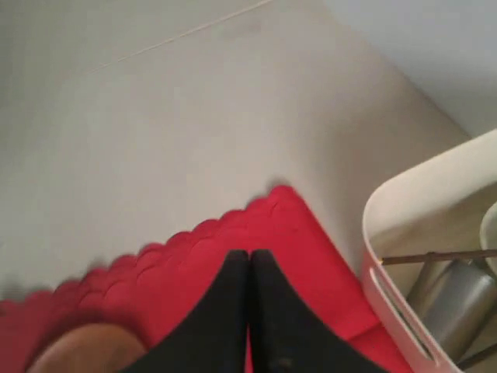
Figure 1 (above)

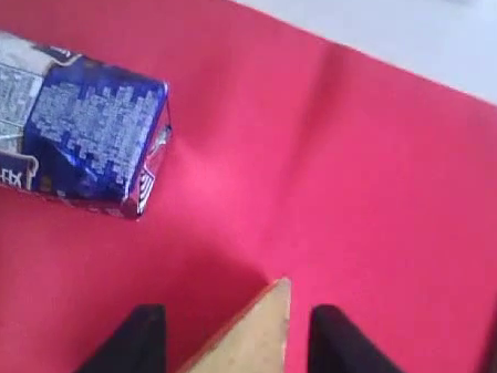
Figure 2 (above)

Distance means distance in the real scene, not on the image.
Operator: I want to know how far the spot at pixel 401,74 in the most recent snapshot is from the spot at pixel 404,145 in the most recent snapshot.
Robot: roughly 3.1 cm
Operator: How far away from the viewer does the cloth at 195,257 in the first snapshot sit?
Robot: roughly 45.4 cm
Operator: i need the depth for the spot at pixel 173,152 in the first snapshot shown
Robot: roughly 54.6 cm
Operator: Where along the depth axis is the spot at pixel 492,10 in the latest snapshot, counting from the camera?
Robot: roughly 24.5 cm
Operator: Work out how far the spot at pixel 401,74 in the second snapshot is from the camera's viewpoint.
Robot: roughly 23.4 cm
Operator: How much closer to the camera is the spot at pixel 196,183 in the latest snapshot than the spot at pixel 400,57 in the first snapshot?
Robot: 32.6 cm
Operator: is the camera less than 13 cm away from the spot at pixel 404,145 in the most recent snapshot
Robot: no
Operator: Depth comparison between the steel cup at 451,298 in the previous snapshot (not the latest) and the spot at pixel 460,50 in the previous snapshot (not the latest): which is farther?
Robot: the spot at pixel 460,50 in the previous snapshot (not the latest)
